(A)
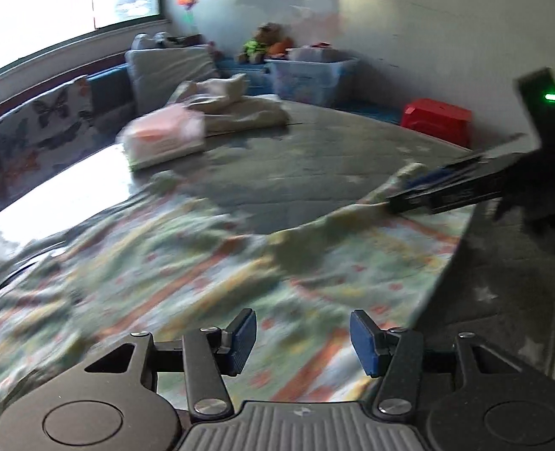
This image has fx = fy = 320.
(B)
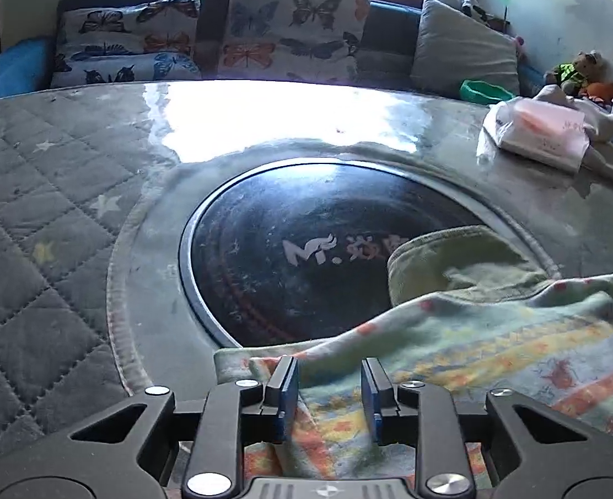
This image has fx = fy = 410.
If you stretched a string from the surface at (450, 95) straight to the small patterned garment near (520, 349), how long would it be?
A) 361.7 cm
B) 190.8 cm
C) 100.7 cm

B)

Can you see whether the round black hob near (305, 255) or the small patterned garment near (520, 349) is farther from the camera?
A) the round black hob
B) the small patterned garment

A)

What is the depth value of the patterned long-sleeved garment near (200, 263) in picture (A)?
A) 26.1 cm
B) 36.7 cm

A)

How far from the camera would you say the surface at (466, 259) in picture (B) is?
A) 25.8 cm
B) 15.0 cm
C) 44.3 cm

A)

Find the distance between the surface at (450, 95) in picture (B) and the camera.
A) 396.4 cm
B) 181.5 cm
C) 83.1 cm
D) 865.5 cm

B)

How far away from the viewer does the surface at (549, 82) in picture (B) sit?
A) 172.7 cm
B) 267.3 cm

A)

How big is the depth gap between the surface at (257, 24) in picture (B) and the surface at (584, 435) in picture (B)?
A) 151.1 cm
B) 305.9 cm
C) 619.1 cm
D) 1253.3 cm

A)

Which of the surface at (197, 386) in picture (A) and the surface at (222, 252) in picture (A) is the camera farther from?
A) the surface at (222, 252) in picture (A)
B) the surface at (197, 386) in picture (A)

A)

